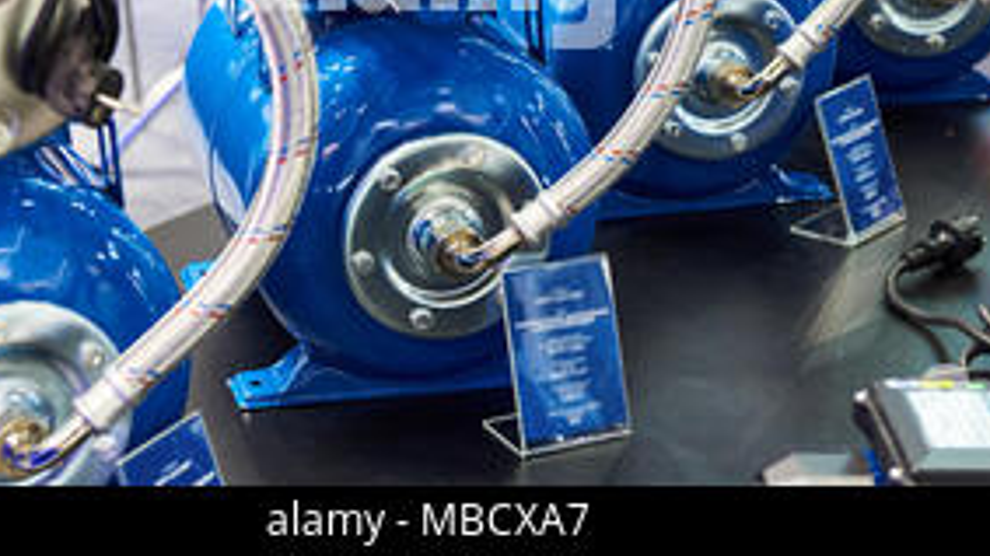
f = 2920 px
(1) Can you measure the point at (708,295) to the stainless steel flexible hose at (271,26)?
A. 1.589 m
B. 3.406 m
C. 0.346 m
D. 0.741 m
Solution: D. 0.741 m
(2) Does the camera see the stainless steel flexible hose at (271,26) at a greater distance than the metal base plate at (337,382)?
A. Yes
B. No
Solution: B. No
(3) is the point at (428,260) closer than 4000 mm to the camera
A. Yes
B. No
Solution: A. Yes
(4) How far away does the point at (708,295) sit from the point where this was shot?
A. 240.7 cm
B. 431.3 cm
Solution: A. 240.7 cm
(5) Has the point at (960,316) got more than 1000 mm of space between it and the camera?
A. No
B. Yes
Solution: B. Yes
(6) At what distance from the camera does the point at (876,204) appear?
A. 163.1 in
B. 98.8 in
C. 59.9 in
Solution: B. 98.8 in
